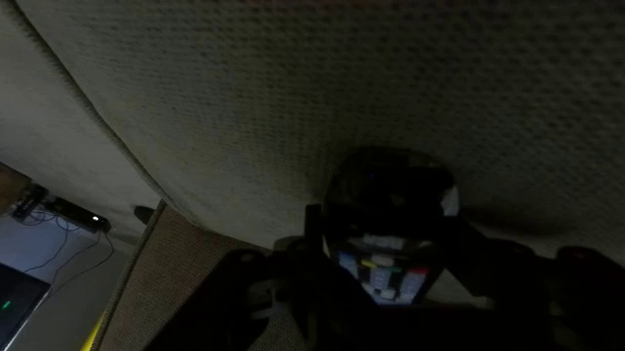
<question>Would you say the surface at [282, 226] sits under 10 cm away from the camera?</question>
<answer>no</answer>
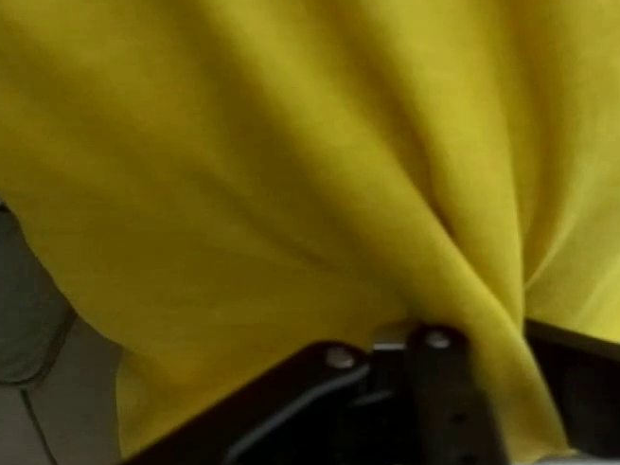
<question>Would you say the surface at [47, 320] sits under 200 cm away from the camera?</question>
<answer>yes</answer>
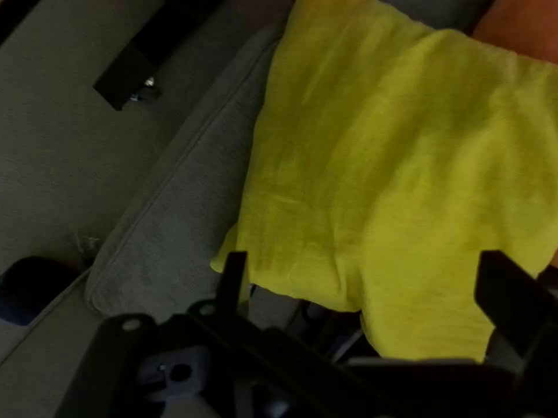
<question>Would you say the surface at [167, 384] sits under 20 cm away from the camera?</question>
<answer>yes</answer>
